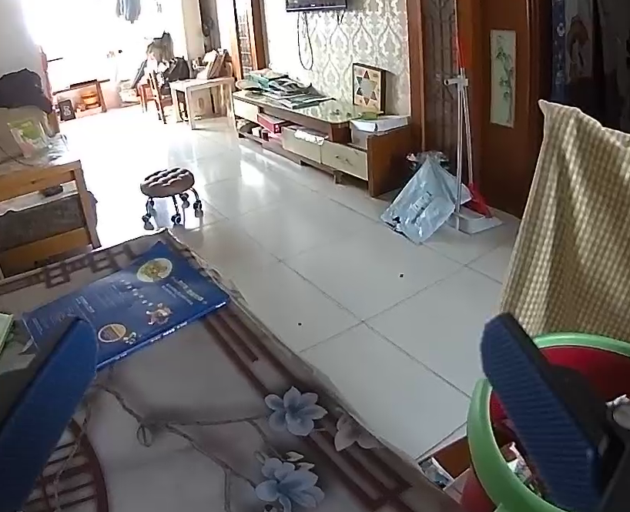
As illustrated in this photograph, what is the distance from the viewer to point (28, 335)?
565 millimetres

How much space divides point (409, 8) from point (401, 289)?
157.8 centimetres

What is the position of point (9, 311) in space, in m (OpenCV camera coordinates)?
(-0.460, 0.101, 0.614)

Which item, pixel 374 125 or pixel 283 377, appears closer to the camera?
pixel 283 377

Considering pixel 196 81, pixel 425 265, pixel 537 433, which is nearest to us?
pixel 537 433

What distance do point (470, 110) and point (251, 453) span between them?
209.9 cm

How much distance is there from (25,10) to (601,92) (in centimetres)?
415.9

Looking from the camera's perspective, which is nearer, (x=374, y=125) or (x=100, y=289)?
(x=100, y=289)

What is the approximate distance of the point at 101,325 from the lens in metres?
0.575

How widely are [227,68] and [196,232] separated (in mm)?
2724

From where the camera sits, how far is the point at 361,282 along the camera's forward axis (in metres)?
2.010

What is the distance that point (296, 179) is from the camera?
3114mm

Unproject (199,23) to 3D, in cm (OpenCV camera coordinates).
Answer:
(-126.0, -252.6, 464.2)

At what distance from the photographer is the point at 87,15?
4377mm

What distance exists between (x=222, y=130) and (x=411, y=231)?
8.512 ft

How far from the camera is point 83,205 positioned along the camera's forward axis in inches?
77.46

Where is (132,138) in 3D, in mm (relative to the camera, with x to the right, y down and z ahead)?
(-1809, -1124, 4340)

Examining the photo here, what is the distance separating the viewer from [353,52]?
2.993 metres

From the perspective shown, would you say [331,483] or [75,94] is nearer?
[331,483]

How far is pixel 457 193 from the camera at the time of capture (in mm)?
2282

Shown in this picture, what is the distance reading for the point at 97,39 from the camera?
4.599 meters

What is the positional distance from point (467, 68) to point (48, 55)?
4.514 meters

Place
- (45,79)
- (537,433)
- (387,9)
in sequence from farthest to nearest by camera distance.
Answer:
(45,79) > (387,9) > (537,433)
